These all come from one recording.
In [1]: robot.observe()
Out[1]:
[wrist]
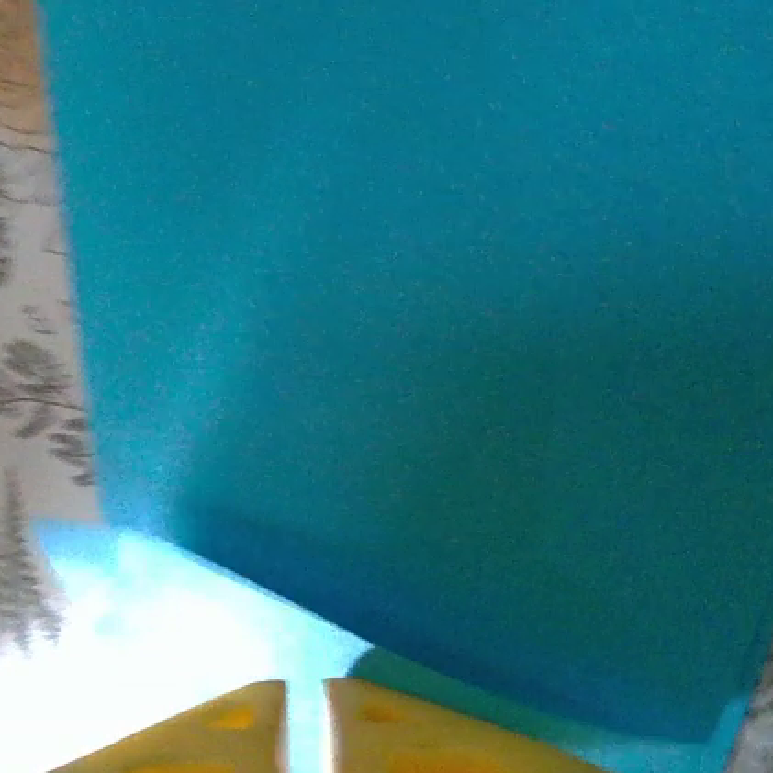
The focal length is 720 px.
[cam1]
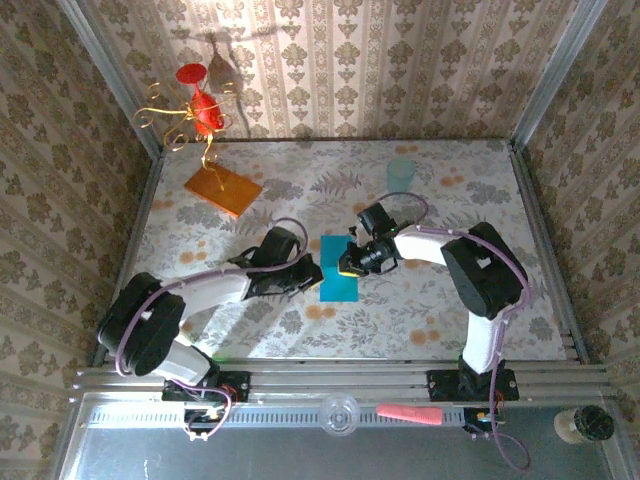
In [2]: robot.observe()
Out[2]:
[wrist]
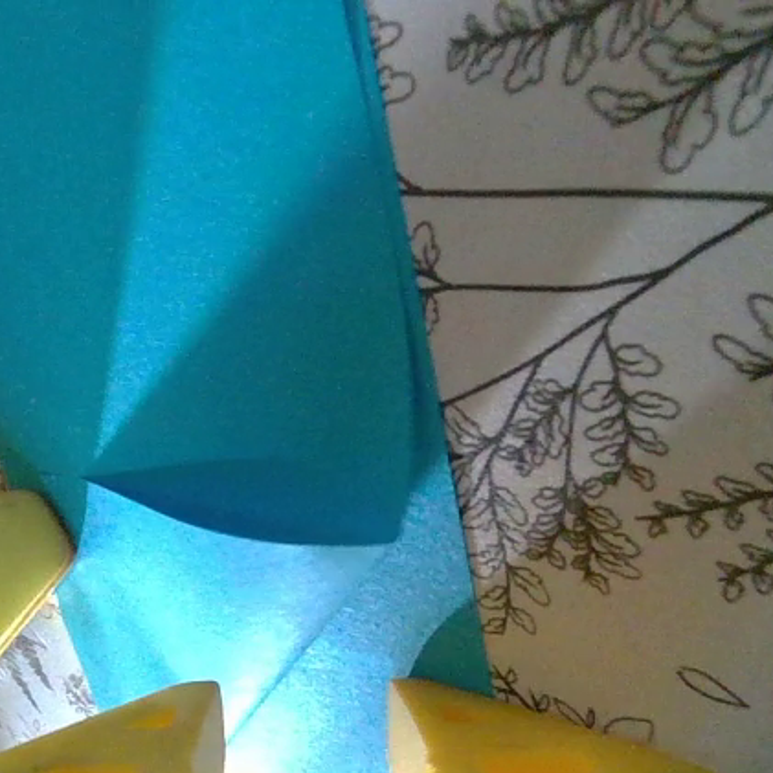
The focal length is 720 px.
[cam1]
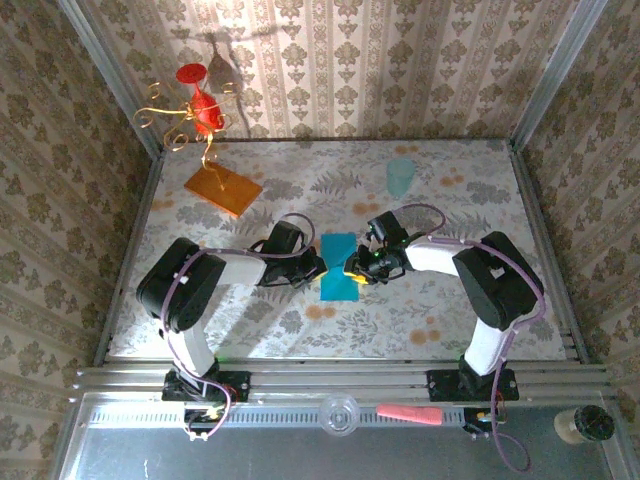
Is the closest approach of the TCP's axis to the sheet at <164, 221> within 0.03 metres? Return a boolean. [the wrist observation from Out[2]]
False
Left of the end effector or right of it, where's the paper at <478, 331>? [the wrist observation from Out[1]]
Right.
